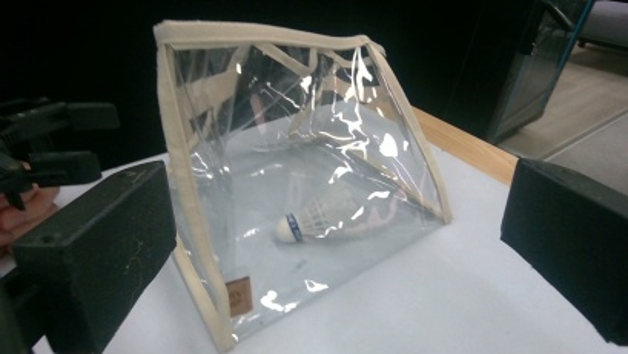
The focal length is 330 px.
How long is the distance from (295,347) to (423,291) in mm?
116

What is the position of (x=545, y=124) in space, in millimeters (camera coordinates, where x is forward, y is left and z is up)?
(1927, -1349, 303)

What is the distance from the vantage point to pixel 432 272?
0.30 m

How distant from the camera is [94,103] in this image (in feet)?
1.06

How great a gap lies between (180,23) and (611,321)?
192 millimetres

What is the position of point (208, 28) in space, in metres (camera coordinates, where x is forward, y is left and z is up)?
(0.172, 0.055, 0.077)

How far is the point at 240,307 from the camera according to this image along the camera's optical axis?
23.7cm

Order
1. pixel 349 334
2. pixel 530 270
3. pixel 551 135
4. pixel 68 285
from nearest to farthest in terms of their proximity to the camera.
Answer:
pixel 68 285 → pixel 349 334 → pixel 530 270 → pixel 551 135

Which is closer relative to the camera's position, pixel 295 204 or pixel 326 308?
pixel 326 308

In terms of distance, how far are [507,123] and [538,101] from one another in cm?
29.9

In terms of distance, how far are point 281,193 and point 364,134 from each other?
0.14 meters

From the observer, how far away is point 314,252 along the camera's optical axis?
1.044 feet

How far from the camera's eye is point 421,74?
1.43 meters

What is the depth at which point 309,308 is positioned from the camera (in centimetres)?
27.2

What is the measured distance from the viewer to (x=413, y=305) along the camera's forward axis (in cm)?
27.3

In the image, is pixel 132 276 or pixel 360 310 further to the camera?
pixel 360 310

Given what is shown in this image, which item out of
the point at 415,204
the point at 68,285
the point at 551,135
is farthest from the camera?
the point at 551,135

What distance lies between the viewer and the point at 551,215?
7.8 cm

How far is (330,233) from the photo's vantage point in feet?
1.10

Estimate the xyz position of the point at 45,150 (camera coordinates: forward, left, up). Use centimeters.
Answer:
(29.9, 24.3, 2.4)

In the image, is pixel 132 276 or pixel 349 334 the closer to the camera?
pixel 132 276

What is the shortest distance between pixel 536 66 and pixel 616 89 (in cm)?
141.3

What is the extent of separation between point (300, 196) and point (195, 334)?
0.585 feet
